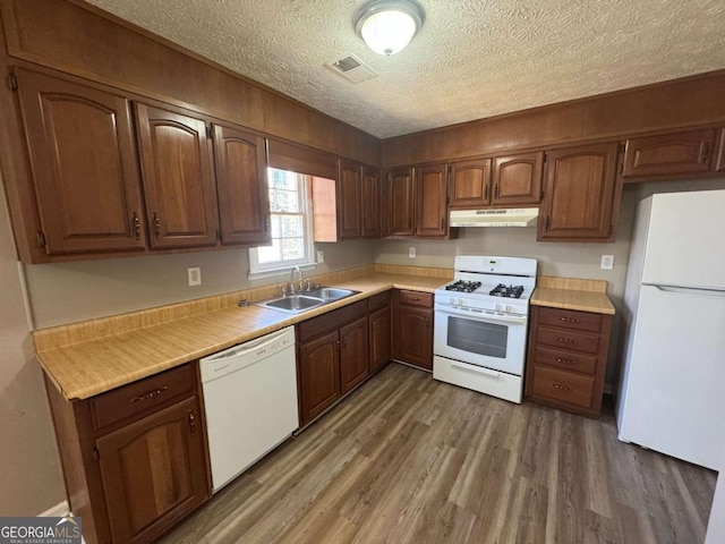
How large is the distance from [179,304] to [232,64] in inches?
59.7

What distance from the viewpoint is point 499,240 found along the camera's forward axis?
120 inches

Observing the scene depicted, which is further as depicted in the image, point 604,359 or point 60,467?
point 604,359

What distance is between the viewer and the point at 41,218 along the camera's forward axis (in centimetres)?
123

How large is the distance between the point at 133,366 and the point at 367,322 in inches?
71.2

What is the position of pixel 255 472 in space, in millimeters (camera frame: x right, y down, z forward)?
(-671, 1253, 1880)

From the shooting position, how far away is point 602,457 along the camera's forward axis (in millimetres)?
1955

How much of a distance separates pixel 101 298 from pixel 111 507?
1.00 m

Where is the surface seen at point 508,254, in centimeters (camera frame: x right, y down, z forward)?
(146, -18, 301)

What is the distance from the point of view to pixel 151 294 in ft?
6.02

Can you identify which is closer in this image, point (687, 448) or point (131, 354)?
point (131, 354)

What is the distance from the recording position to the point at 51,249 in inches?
49.6

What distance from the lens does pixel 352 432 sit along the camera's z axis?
2225 mm

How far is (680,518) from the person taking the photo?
1543mm

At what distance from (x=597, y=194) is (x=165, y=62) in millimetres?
2985

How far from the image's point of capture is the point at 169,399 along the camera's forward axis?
1396 mm

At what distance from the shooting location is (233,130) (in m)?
1.86

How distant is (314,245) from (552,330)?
2198 mm

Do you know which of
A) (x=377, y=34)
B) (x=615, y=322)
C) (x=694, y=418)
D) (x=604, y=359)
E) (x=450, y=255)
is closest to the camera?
(x=377, y=34)

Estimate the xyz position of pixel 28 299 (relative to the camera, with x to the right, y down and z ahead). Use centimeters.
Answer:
(-158, 13, 142)

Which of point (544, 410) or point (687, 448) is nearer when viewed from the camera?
point (687, 448)

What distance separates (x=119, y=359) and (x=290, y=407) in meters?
1.05

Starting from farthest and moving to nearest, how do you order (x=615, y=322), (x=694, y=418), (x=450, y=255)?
(x=450, y=255), (x=615, y=322), (x=694, y=418)
